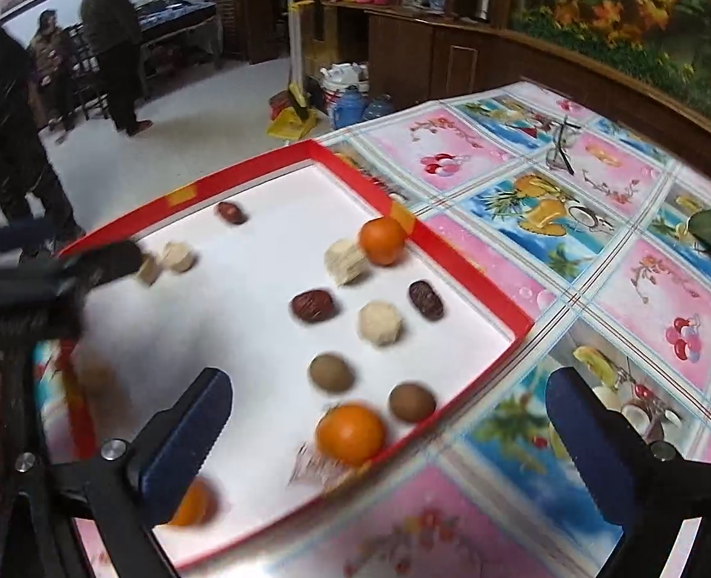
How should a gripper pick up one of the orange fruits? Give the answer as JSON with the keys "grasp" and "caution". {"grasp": "Close the jaws gently on opposite sides around its middle, then lift straight up.", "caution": "Use light force so the soft fruit is not crushed, and avoid knocking neighbouring items because it can roll."}
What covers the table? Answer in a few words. A colourful cloth printed with fruit and beach scenes
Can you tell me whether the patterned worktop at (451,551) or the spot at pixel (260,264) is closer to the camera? Pretty sure it's the patterned worktop at (451,551).
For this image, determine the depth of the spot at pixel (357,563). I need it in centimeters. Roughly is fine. The spot at pixel (357,563) sits about 14 cm away.
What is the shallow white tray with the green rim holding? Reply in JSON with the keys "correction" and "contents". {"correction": "The rim is red, with some yellow patches, not green.", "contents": "Orange citrus fruits, wrinkled dark red dried fruits, round brownish items and pale chunky pieces"}
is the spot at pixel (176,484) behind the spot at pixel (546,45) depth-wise Nope.
